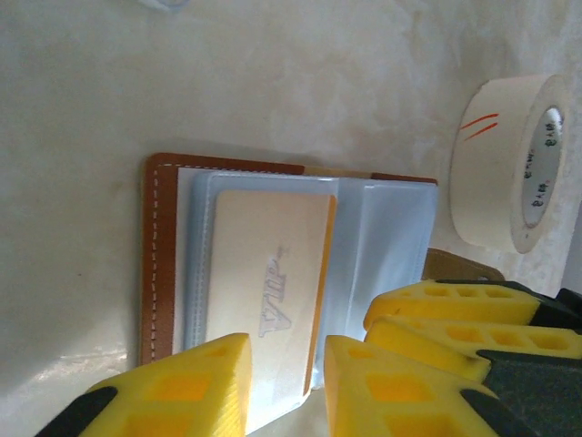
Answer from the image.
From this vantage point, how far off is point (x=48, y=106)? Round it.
I'd say 3 in.

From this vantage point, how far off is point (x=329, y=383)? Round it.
I'd say 3 in.

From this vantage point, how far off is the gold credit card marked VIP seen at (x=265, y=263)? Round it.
I'd say 5 in.

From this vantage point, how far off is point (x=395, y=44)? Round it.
I'd say 6 in.

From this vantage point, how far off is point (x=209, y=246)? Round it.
I'd say 4 in.

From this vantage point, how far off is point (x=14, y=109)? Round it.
I'd say 3 in.

